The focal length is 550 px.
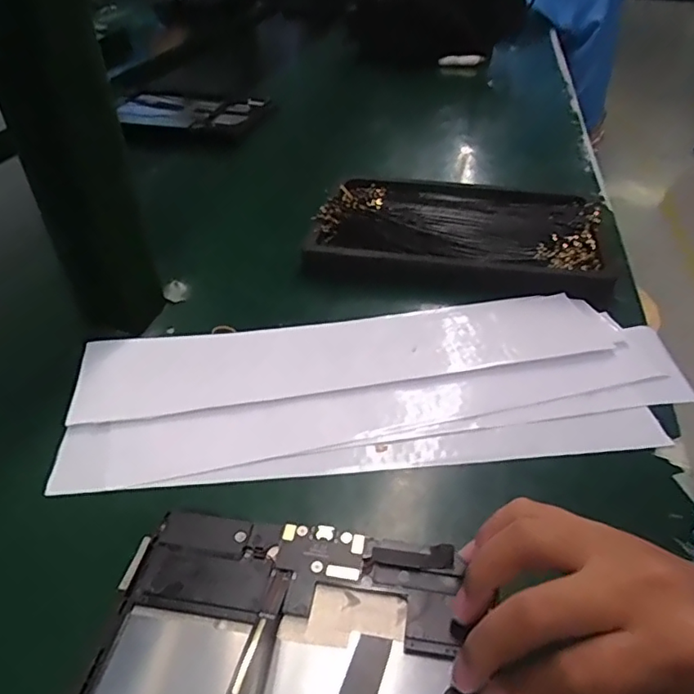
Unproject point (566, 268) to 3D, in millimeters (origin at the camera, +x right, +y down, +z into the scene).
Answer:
(169, -61, 417)

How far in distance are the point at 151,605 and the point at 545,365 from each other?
26.3 centimetres

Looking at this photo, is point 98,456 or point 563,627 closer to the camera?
point 563,627

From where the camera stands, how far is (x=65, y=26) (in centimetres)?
27.9

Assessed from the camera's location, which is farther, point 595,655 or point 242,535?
point 242,535

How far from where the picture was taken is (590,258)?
438 mm

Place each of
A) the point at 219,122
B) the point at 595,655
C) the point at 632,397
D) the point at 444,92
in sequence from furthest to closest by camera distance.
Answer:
the point at 444,92
the point at 219,122
the point at 632,397
the point at 595,655

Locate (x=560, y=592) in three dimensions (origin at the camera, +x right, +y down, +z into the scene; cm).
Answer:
(7.0, 8.0, 17.7)

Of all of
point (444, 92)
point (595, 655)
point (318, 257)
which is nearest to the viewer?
point (595, 655)

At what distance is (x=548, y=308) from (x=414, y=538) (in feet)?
0.72

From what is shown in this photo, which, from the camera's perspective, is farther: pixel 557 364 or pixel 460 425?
pixel 557 364

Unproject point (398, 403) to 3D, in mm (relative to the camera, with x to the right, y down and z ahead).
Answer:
(31, 34, 333)

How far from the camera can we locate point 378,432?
0.32 metres

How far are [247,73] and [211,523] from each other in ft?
7.05

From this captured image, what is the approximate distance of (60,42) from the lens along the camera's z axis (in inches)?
11.18

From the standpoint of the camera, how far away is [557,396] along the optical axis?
33.8 centimetres

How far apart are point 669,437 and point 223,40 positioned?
210.1 centimetres

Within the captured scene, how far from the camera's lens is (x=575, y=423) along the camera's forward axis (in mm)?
326

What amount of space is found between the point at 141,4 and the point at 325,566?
6.026 ft

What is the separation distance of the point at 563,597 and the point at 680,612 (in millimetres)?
34

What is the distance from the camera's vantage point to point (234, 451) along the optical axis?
31.2 cm

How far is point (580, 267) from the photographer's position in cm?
42.1

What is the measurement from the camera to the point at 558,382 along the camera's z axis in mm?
345
